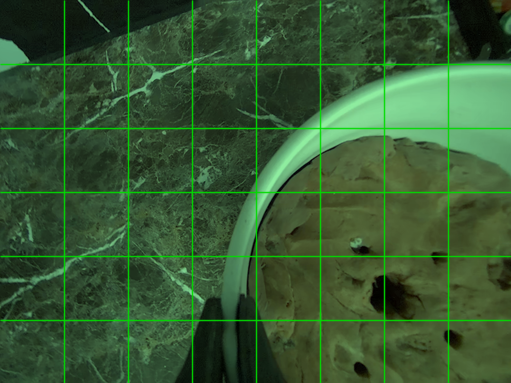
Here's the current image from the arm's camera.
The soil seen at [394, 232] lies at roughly 13 centimetres from the camera.
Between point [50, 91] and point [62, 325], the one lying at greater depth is point [50, 91].
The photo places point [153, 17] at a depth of 31 centimetres.
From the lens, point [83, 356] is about 25 centimetres away.
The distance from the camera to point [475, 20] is 27 centimetres.
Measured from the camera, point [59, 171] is 28 centimetres away.
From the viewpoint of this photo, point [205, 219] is 26 centimetres away.
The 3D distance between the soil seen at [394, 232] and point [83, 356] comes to 35 centimetres.
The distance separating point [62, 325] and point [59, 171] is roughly 19 centimetres.
